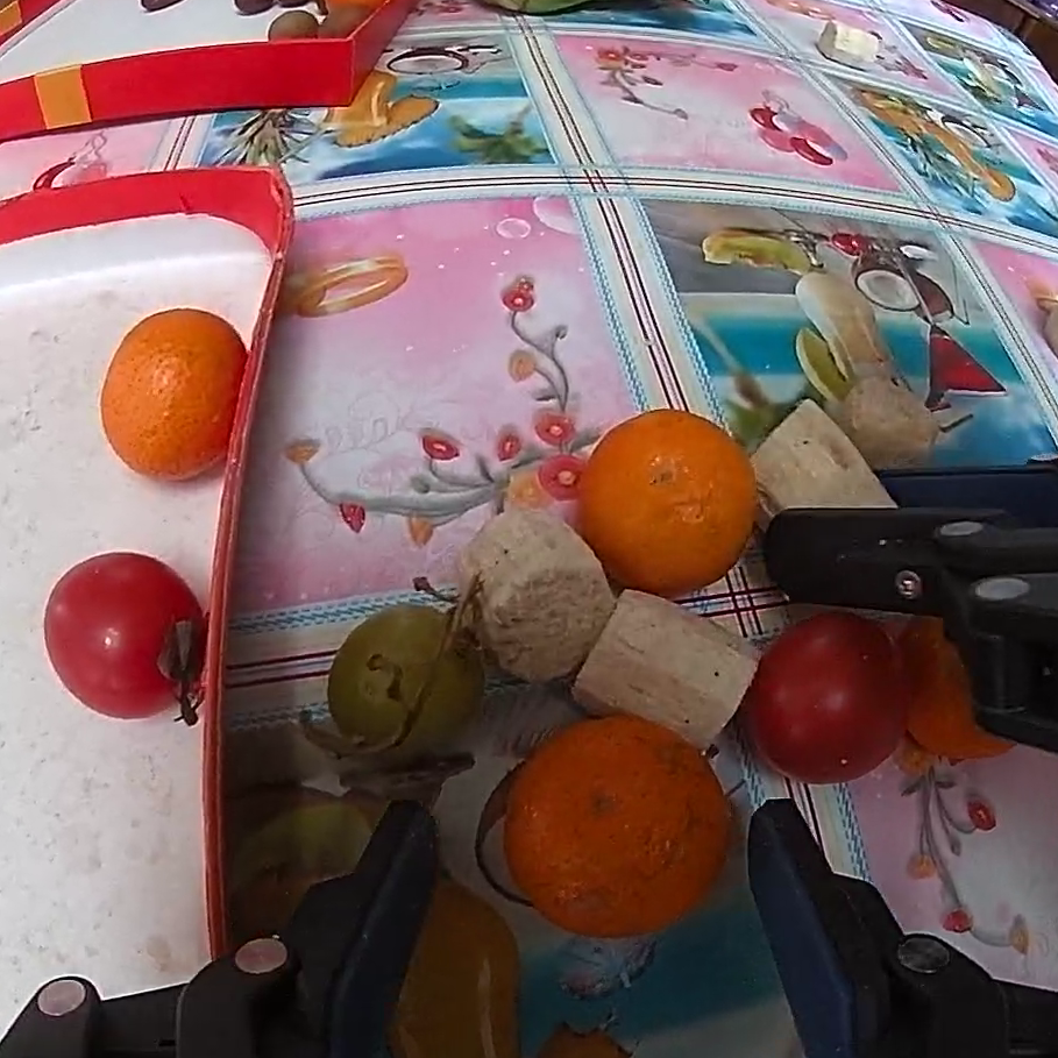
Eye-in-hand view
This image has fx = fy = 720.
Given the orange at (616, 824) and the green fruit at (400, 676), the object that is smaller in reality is the green fruit.
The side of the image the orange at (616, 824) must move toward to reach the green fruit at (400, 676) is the left.
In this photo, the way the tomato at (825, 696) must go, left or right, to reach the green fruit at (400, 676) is left.
